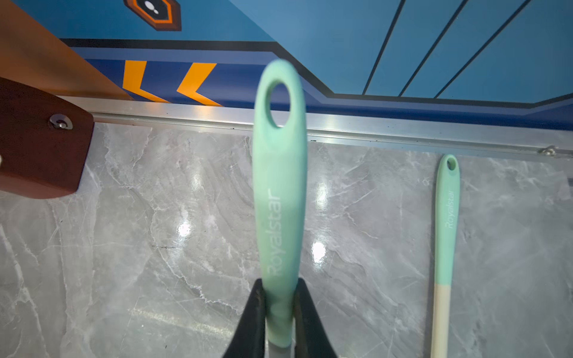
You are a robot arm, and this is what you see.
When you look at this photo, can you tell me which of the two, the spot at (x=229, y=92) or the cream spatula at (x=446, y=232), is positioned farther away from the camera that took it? The spot at (x=229, y=92).
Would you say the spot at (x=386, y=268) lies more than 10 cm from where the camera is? Yep.
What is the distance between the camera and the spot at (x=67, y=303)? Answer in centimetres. 21.5 cm.
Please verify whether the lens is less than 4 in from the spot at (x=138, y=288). Nope.
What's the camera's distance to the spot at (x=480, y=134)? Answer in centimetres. 22.4 cm.
